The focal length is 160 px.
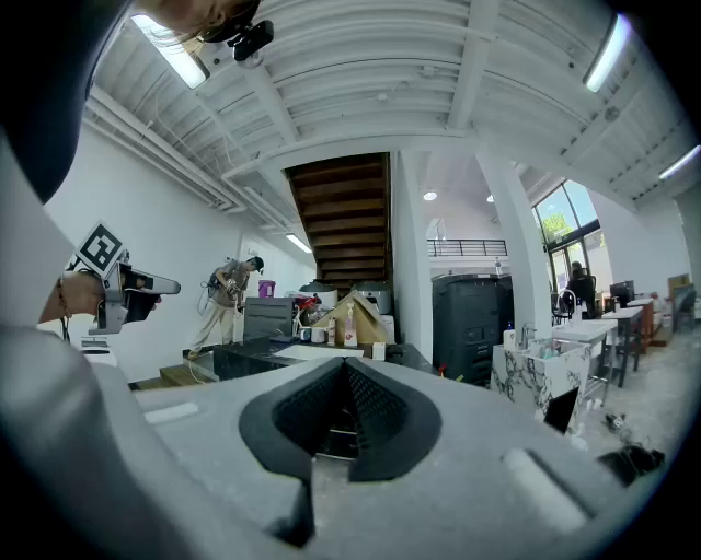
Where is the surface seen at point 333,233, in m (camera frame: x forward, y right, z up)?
(2.549, -0.235, 0.689)

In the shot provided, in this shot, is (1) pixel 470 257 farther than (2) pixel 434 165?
Yes

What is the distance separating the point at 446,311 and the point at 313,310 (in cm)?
110.3

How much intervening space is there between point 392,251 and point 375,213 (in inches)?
36.24

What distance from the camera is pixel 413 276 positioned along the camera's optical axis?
1.37m

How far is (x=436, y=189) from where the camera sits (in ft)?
16.38

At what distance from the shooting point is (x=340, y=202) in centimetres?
218.4

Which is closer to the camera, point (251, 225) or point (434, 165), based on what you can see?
point (251, 225)

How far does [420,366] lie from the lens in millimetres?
552

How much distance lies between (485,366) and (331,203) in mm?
2517

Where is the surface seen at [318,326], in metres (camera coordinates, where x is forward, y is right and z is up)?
(1.071, -0.202, -0.331)

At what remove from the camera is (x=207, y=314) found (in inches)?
69.61

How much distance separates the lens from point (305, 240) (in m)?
3.73

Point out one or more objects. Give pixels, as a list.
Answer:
- white ribbed metal ceiling (438, 78)

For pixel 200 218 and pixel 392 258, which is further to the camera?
pixel 392 258

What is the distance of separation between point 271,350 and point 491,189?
2.19 metres

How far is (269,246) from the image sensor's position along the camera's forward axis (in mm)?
3500

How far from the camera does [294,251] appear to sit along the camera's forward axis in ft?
14.54
